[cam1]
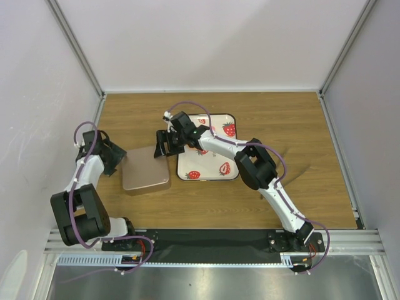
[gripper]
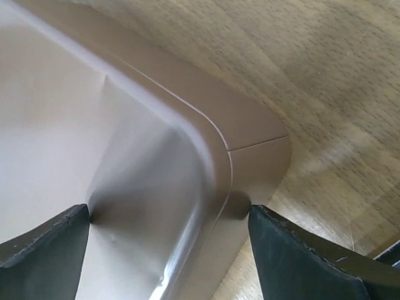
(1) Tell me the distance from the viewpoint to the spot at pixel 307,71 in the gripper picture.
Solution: 153 mm
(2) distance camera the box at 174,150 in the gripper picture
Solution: 113 mm
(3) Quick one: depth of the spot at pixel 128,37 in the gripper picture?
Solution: 185 mm
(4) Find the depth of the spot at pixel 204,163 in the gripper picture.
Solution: 108 mm
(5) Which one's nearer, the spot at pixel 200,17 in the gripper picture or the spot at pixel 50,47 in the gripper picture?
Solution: the spot at pixel 50,47 in the gripper picture
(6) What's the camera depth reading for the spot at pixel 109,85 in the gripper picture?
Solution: 128 mm
